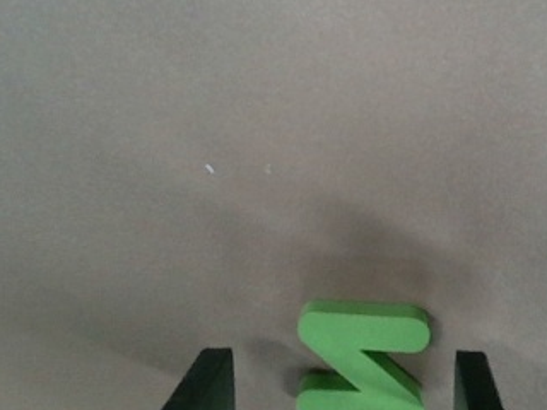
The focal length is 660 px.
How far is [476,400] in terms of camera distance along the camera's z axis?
13.2 cm

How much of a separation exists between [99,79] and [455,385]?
0.11 metres

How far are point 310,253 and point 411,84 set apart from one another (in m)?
0.05

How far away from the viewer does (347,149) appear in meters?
0.16

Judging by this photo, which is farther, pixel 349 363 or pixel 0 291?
pixel 0 291

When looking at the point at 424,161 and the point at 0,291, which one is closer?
the point at 424,161

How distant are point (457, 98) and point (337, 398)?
3.15 inches

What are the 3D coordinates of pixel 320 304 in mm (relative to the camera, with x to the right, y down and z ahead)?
(12, 25, 166)

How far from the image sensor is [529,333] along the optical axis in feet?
0.53

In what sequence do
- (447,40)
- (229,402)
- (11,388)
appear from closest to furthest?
1. (447,40)
2. (229,402)
3. (11,388)

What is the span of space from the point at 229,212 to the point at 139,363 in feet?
0.16

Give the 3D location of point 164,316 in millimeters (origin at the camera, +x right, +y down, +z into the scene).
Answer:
(-27, 28, 178)

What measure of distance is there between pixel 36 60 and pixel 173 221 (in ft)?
0.16

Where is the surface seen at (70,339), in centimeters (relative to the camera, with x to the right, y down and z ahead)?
(-5.1, 3.4, 18.5)

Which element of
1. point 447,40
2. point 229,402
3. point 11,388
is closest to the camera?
point 447,40

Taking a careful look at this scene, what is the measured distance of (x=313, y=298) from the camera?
0.554 ft

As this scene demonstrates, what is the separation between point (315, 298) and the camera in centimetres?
16.9

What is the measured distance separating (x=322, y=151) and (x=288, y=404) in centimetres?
6.8

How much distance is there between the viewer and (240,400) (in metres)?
0.18

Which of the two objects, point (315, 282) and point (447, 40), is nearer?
point (447, 40)

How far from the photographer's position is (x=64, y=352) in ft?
0.61

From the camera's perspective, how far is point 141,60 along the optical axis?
0.16m

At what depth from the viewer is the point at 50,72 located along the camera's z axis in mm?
166
